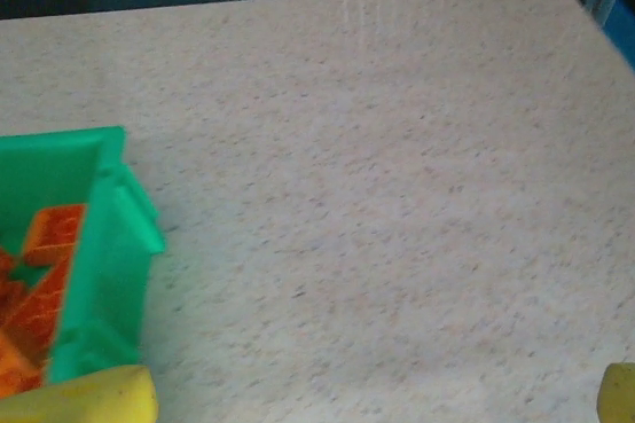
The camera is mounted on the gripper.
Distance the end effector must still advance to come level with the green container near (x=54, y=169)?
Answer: The forward offset of the green container near (x=54, y=169) from the gripper's fingertips along the approach axis is 17.3 cm.
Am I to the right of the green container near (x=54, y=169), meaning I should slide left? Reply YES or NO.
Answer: YES.
